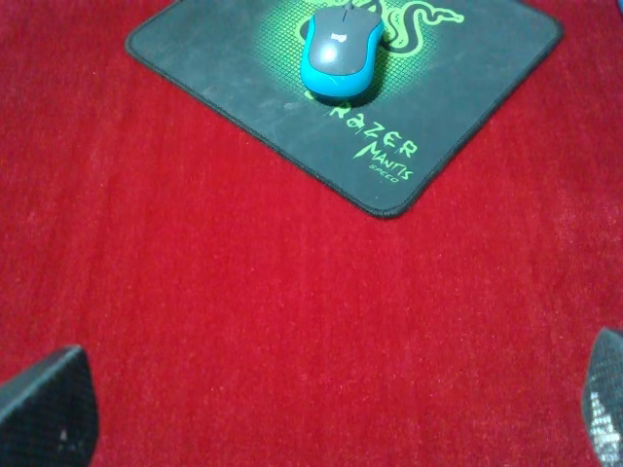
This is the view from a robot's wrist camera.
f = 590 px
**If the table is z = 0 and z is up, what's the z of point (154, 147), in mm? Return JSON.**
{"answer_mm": 0}

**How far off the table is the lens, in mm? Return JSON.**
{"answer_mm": 340}

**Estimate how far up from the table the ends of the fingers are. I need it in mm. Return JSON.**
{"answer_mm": 218}

